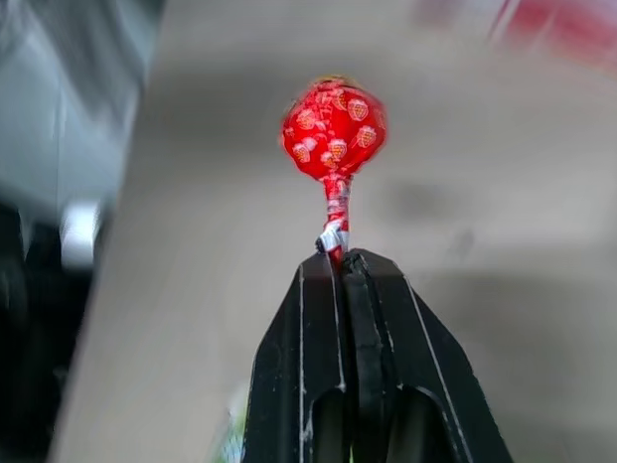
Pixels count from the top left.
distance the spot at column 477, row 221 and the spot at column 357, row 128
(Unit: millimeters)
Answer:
78
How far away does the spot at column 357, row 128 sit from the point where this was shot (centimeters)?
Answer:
10.5
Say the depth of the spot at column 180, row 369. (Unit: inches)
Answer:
6.1
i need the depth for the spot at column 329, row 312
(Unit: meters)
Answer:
0.069
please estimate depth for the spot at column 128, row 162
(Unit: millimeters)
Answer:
212
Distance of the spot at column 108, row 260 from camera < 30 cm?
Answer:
Yes
